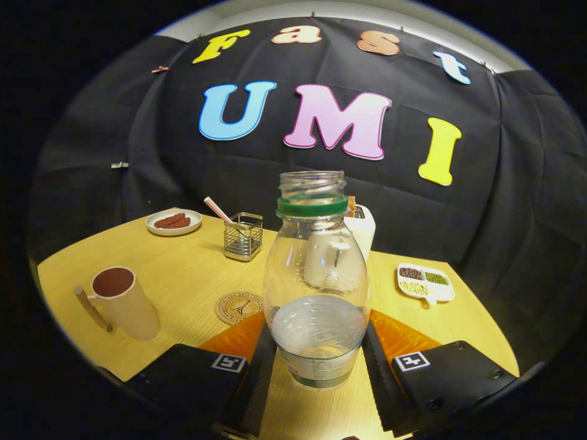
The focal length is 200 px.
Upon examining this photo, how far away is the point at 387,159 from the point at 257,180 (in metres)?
0.455

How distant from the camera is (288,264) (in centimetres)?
9.2

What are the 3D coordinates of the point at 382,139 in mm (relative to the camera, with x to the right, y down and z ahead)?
(288, -315, 575)

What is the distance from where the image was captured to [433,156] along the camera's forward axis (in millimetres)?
547

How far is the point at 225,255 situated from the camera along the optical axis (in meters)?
0.438

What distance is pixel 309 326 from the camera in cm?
8.7

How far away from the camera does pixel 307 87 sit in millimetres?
575

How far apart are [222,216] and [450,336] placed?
524mm

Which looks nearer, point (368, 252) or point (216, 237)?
point (368, 252)

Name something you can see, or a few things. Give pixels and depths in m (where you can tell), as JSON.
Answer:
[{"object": "cream mug", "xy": [121, 302]}, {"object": "wire holder", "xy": [243, 236]}, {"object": "divided snack dish", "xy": [425, 283], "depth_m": 0.353}, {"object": "wooden table", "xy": [180, 275], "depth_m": 0.331}, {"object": "clear plastic bottle", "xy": [315, 268]}, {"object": "white container", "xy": [362, 231], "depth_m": 0.318}]

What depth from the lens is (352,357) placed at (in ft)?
0.312

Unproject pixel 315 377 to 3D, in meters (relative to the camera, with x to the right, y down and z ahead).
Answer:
(0.010, 0.124, 0.095)

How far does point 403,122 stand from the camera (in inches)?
21.30

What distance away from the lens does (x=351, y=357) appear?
0.093m

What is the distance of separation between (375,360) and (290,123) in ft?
2.371

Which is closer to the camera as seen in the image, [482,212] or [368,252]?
[368,252]

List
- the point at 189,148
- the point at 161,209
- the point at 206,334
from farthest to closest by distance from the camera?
the point at 161,209 > the point at 189,148 > the point at 206,334

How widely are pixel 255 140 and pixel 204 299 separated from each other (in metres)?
0.608
